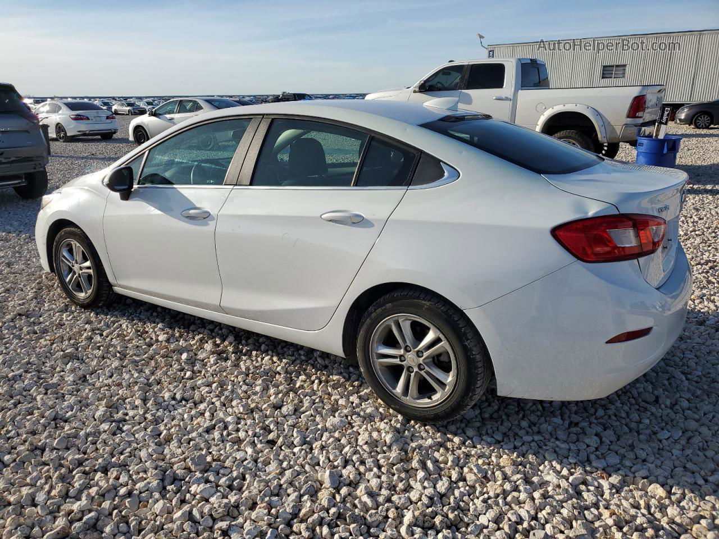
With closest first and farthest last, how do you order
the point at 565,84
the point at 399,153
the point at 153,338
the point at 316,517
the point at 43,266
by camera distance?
the point at 316,517
the point at 399,153
the point at 153,338
the point at 43,266
the point at 565,84

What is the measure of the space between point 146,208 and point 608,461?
3.13 m

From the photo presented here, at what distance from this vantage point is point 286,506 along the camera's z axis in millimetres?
2461

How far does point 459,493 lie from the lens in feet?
8.30

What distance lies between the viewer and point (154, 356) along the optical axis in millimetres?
3867

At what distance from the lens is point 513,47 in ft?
86.4

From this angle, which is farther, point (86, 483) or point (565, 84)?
point (565, 84)

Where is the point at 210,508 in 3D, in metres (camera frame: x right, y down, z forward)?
(-0.64, 1.03, 2.45)

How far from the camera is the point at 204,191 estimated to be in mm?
3584

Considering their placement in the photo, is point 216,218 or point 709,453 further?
point 216,218

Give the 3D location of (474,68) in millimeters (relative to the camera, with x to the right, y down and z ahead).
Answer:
(2277, -3991, 11336)

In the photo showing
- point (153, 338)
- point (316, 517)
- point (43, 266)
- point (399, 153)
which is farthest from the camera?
point (43, 266)

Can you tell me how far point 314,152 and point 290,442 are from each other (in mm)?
1622

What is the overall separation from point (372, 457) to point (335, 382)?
781 millimetres

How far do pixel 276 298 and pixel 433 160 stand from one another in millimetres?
1203

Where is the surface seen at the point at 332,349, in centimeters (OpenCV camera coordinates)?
(-15, 45, 321)

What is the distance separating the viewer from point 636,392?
3314 mm

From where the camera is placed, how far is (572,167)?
2936 mm

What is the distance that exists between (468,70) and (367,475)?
1022 centimetres

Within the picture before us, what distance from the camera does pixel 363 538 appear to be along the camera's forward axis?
2309 millimetres

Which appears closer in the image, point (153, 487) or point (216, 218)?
point (153, 487)

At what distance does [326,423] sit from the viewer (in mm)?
3072

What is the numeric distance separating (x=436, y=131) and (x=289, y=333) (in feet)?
4.66
